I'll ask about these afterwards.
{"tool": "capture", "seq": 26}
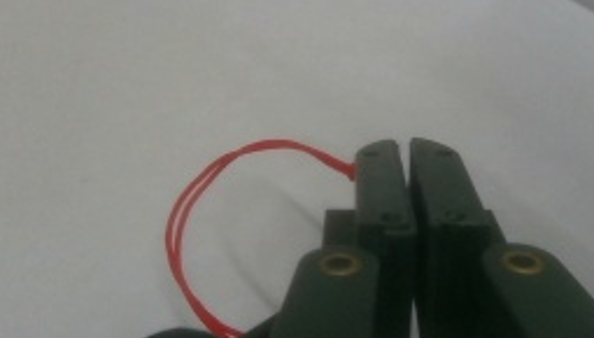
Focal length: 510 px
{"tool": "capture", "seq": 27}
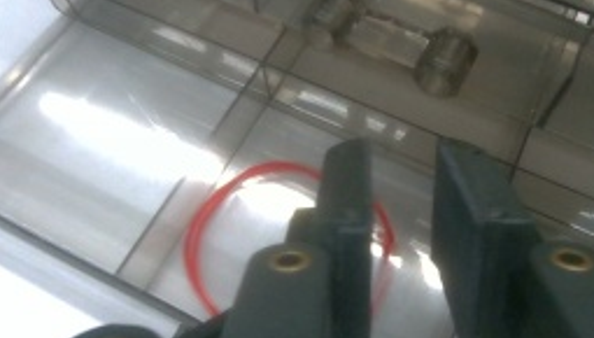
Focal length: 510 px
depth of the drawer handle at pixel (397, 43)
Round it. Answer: About 10 centimeters.
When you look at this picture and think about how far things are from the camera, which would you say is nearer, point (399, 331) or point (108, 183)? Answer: The closer one is point (399, 331).
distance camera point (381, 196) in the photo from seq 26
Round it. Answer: Estimated at 8 centimeters.
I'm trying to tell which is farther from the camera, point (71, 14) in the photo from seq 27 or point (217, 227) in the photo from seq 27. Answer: Point (71, 14) in the photo from seq 27 sits farther back.
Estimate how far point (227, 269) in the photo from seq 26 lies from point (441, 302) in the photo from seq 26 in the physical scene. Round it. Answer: About 7 centimeters, straight-line.
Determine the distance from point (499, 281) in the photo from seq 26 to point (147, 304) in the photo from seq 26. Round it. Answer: 10 centimeters or so.
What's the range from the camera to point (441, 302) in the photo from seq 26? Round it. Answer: Point (441, 302) in the photo from seq 26 sits about 8 centimeters away.
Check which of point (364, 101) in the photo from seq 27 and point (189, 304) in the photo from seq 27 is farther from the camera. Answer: Point (364, 101) in the photo from seq 27, by depth.
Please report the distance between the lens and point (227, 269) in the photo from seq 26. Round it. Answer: The depth is 14 centimeters.
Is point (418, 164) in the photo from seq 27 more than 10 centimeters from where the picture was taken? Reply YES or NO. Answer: YES
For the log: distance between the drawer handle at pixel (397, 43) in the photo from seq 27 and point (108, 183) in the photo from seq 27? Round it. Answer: I'd say 9 centimeters.
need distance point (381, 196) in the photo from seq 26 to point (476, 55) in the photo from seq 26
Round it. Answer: Around 10 centimeters.
